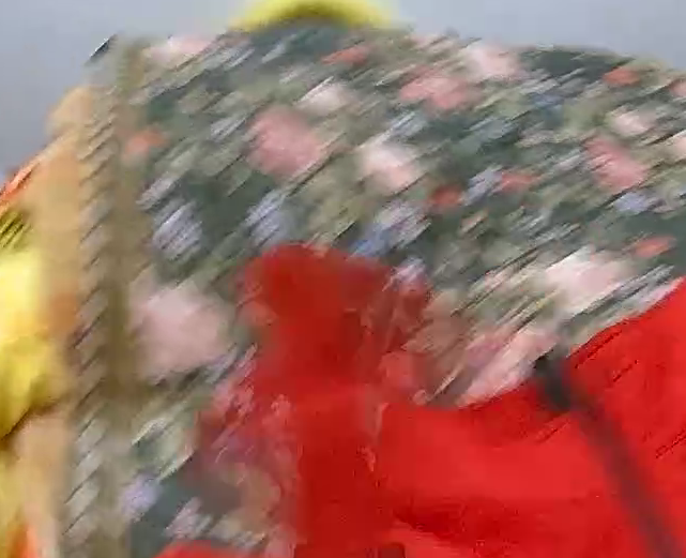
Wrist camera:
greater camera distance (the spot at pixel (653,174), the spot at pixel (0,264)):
The spot at pixel (653,174)
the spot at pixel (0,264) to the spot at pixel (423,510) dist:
277 millimetres
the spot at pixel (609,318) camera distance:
348 millimetres
